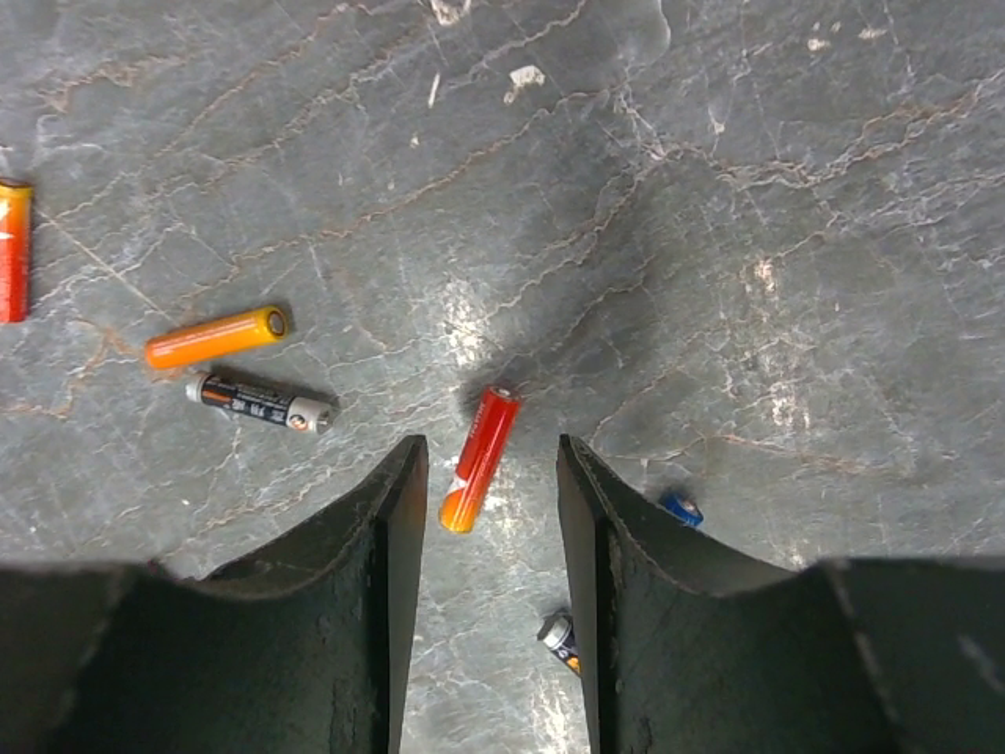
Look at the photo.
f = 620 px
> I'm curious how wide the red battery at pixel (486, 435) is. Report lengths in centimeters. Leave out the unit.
1.1
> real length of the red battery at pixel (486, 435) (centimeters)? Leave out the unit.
4.3
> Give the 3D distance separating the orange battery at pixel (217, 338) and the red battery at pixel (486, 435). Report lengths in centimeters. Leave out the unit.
8.1
